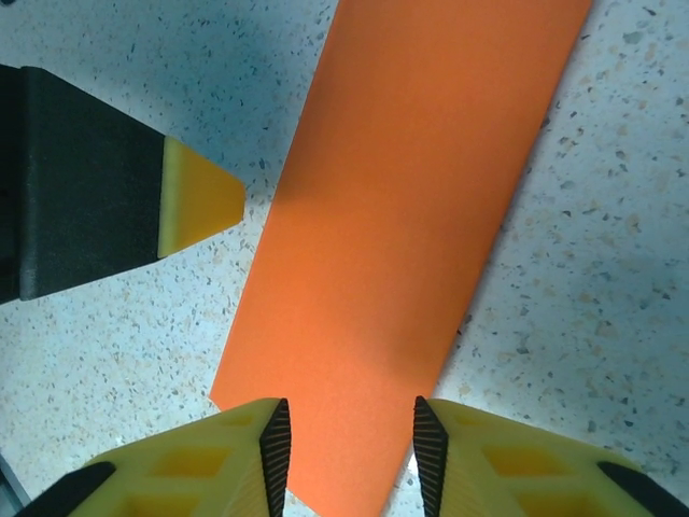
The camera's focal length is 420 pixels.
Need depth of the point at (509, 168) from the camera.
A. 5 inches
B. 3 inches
A
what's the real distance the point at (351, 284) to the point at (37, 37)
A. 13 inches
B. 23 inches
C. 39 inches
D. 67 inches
A
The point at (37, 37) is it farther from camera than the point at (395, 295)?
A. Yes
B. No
A
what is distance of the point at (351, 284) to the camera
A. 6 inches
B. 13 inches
A
